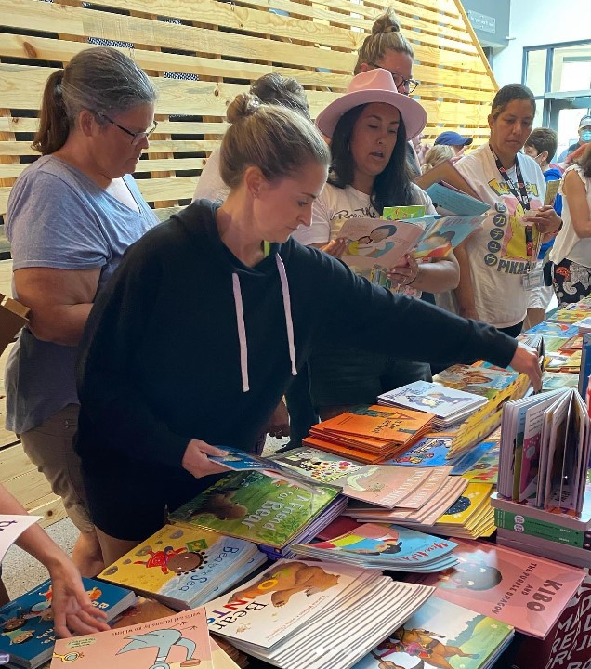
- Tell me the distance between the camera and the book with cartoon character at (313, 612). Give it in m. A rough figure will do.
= 1.6
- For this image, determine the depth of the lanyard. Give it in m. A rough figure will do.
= 3.2
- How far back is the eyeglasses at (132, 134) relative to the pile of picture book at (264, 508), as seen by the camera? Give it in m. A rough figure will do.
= 0.3
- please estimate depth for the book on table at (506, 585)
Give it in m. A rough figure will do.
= 1.7
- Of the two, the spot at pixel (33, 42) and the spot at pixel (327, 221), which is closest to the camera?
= spot at pixel (327, 221)
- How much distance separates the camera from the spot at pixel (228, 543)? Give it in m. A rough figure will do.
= 1.8
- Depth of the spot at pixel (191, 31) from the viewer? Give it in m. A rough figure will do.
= 4.3
